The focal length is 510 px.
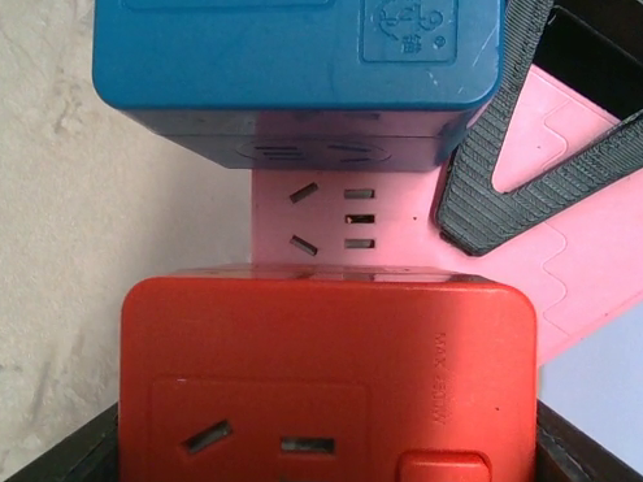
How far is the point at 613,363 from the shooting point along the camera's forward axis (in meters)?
0.53

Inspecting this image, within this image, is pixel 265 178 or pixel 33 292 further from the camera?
pixel 33 292

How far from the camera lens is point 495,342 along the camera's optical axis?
6.8cm

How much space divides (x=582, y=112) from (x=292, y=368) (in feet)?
0.32

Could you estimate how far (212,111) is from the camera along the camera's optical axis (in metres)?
0.08

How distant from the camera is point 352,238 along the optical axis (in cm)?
13.0

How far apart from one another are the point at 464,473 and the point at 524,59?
0.09m

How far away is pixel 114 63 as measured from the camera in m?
0.07

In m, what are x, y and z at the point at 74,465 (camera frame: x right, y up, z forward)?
(-0.032, -0.030, 0.066)

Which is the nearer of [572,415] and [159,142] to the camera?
[159,142]

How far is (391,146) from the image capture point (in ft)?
0.32

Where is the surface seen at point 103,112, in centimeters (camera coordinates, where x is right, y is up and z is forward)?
(-10.0, 5.9, 23.1)

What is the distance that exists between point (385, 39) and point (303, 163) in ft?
0.16

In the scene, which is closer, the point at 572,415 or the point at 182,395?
the point at 182,395

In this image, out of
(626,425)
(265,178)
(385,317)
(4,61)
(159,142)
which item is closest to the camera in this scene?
(385,317)

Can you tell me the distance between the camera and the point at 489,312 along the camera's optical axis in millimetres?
68

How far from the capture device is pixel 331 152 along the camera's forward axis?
10.5 cm

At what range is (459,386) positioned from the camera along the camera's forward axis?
0.07 meters

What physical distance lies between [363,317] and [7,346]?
0.19m

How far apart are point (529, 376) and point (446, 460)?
0.052 ft

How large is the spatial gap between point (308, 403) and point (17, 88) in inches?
7.97

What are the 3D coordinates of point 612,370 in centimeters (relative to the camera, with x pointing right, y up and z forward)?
(30.7, -13.7, 53.3)

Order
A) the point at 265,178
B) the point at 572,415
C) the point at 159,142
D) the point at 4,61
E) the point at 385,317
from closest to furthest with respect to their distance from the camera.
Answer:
1. the point at 385,317
2. the point at 265,178
3. the point at 4,61
4. the point at 159,142
5. the point at 572,415
